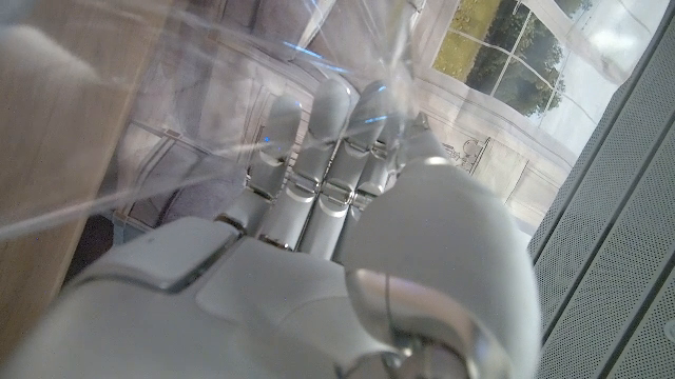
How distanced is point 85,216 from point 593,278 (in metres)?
1.60

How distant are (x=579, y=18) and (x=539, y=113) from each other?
17.9 cm

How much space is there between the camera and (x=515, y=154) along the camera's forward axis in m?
0.48

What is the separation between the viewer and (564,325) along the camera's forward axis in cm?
97.2

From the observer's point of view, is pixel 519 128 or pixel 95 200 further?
pixel 519 128

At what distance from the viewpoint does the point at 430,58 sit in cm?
45.6

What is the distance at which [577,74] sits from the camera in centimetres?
48.3

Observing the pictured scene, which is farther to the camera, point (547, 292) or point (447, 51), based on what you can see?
point (547, 292)

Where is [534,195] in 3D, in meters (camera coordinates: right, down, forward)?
(0.425, -0.005, 0.518)

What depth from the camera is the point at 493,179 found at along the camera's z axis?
0.49m

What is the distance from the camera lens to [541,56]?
17.98 inches

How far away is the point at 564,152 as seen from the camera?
1.667 ft

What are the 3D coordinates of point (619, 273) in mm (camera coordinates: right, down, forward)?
(1056, 266, 892)

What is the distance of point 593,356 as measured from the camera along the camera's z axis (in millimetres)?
865

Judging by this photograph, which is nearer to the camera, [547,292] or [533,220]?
[533,220]

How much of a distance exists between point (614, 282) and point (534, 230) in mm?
728

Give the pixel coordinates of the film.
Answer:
(211, 158)

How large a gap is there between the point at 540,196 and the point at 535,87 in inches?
8.49
